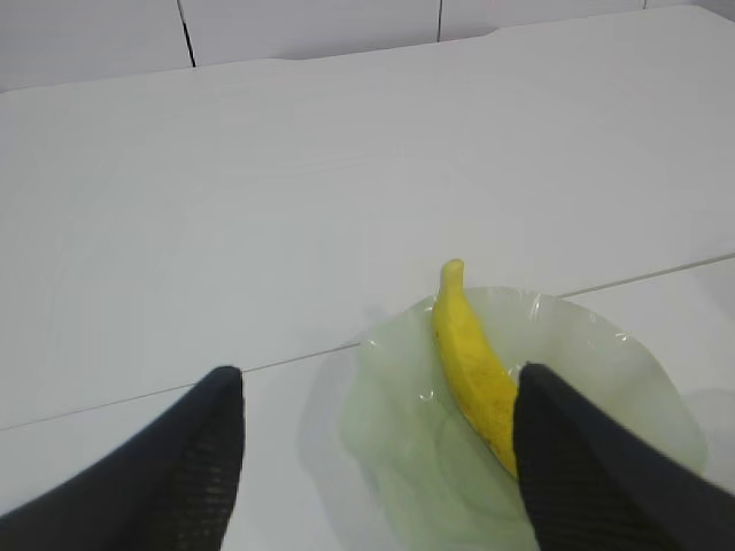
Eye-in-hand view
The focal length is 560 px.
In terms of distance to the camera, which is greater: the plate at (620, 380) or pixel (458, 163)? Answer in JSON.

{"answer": "pixel (458, 163)"}

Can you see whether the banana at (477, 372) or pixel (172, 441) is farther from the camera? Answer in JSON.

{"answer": "banana at (477, 372)"}

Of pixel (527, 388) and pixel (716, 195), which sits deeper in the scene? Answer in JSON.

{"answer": "pixel (716, 195)"}

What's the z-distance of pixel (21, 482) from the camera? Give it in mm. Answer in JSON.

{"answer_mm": 384}

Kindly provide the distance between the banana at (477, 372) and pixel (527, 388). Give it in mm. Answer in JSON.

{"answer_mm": 297}

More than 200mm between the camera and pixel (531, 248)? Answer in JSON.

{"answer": true}

